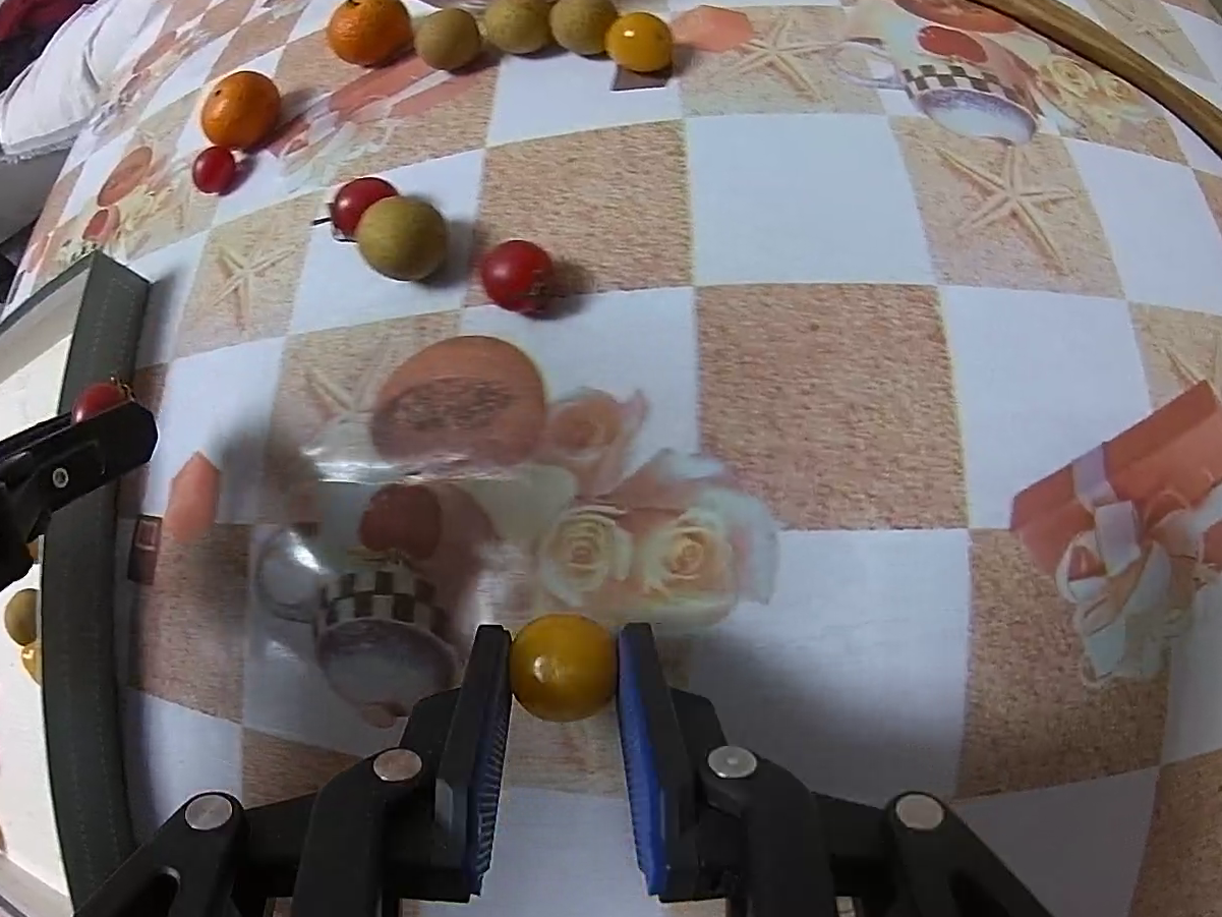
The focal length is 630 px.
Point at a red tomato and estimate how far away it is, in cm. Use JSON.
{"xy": [515, 273], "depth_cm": 15.2}
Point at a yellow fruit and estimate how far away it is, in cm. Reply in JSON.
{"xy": [639, 39], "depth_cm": 16.1}
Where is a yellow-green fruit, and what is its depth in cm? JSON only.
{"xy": [583, 15], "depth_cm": 16.5}
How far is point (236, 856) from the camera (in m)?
0.06
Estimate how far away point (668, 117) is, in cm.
16.8
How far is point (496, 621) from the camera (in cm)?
14.9
